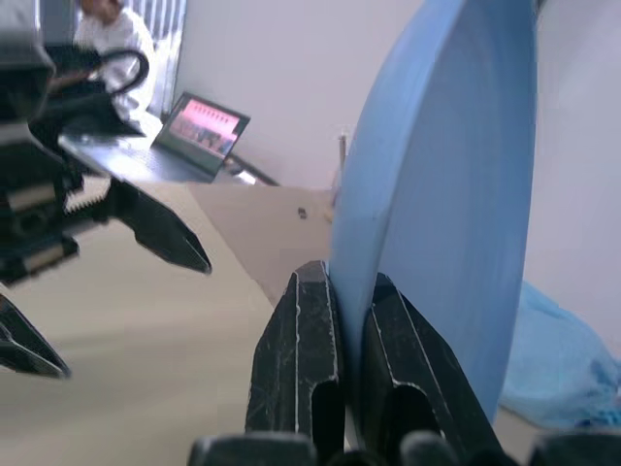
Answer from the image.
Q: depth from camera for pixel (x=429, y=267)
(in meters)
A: 0.162 meters from the camera.
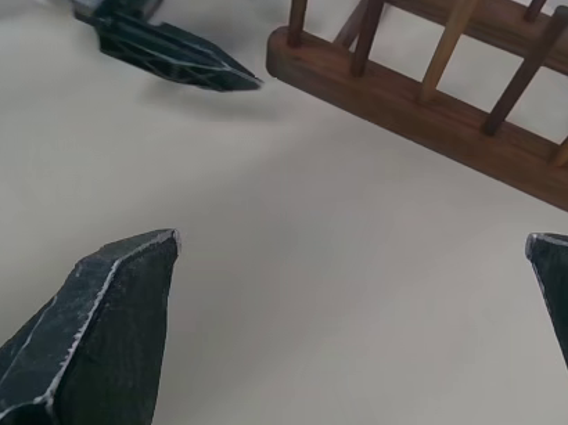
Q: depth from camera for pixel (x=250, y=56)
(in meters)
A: 0.309 meters from the camera.
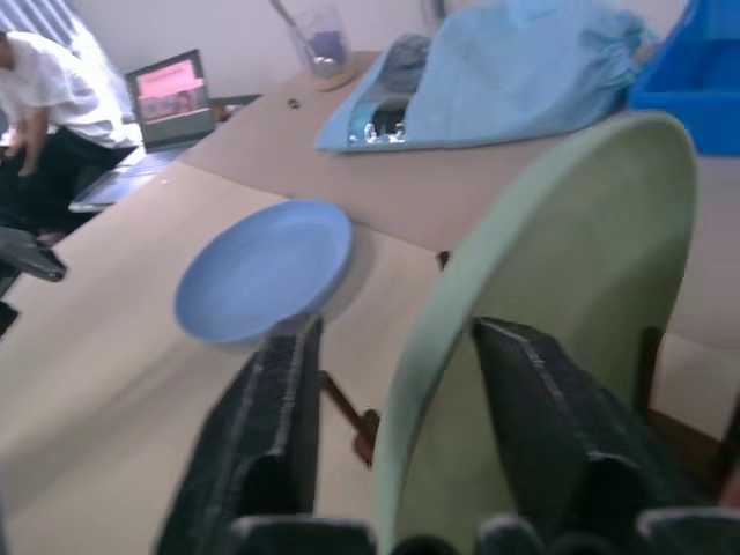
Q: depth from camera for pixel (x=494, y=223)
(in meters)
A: 0.099 meters from the camera.
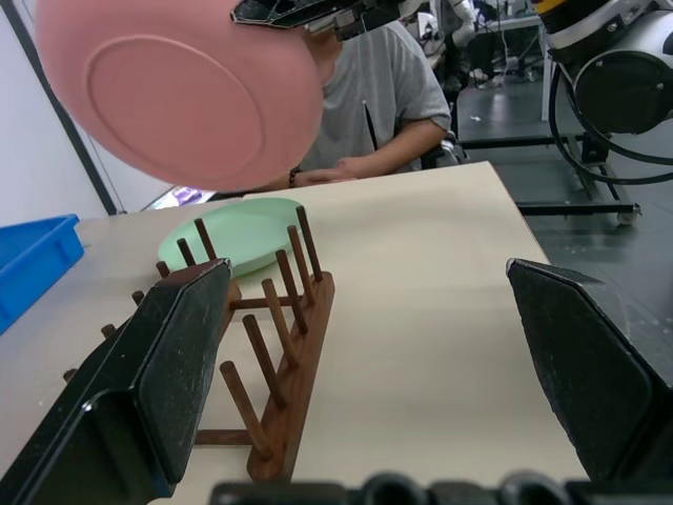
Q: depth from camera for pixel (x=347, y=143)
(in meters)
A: 0.966 meters from the camera.
